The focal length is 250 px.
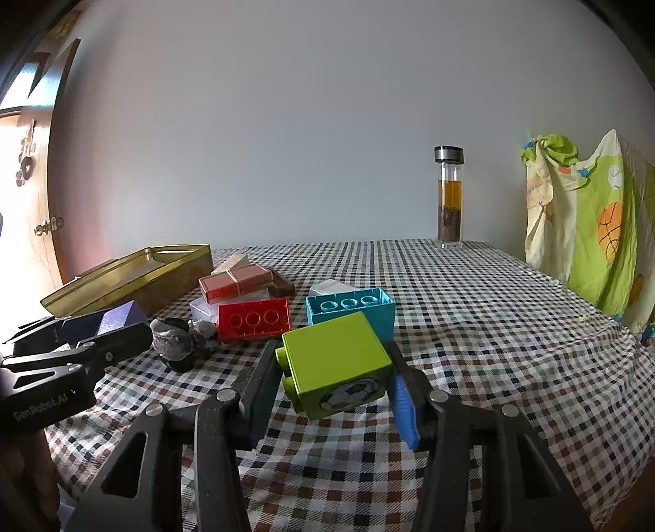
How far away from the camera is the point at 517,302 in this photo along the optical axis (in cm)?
22.2

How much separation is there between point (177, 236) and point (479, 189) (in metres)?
0.717

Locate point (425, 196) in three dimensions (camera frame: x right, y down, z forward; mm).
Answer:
(195, -173, 468)

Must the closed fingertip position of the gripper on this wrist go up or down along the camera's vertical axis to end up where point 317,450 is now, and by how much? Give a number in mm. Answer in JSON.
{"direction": "down", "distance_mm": 43}

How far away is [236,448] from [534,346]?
0.696 ft

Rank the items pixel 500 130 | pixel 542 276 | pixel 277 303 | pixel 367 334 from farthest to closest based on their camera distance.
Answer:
pixel 500 130 > pixel 542 276 > pixel 277 303 > pixel 367 334

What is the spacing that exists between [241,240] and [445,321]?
1.520 ft

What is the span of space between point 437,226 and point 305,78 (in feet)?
1.336

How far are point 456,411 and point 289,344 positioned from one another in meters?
0.068

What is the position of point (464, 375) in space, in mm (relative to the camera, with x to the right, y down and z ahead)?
(86, 61, 137)

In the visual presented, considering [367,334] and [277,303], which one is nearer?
[367,334]

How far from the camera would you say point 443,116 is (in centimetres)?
39.7

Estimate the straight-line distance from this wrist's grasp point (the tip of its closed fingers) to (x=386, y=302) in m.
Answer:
0.062

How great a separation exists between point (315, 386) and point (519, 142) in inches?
25.28

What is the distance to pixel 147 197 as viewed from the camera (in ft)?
1.619

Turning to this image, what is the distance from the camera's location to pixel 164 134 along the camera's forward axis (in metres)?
0.448

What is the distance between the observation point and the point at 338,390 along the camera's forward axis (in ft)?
0.290

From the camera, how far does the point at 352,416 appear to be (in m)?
0.119

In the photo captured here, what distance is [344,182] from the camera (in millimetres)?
474

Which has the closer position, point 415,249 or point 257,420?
point 257,420

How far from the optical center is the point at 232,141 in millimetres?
451

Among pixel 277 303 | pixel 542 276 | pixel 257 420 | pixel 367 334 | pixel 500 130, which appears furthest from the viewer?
pixel 500 130

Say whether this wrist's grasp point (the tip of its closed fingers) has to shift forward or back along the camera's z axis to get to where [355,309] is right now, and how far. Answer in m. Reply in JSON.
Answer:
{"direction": "forward", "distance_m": 0.028}

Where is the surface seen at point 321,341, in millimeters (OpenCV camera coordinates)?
(-4, 24, 100)

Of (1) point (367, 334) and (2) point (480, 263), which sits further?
(2) point (480, 263)

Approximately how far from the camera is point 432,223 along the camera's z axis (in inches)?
19.23

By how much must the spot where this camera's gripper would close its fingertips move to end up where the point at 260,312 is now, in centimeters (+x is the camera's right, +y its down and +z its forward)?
(-5.5, -1.2, 6.0)
